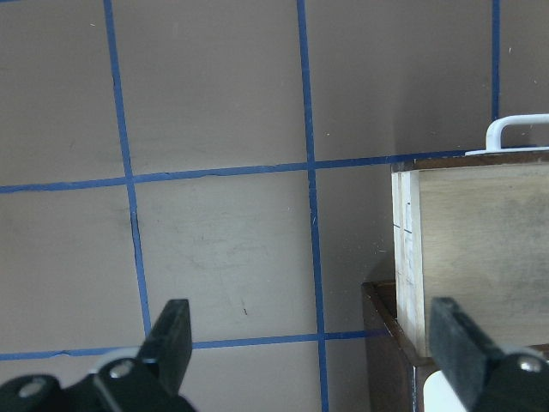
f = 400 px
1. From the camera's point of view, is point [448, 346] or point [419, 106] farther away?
point [419, 106]
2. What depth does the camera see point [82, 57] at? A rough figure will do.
50 centimetres
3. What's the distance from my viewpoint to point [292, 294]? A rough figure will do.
55 centimetres
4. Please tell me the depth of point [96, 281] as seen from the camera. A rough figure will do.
54 centimetres
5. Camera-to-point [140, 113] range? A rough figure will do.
51 centimetres
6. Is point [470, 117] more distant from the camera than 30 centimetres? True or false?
true
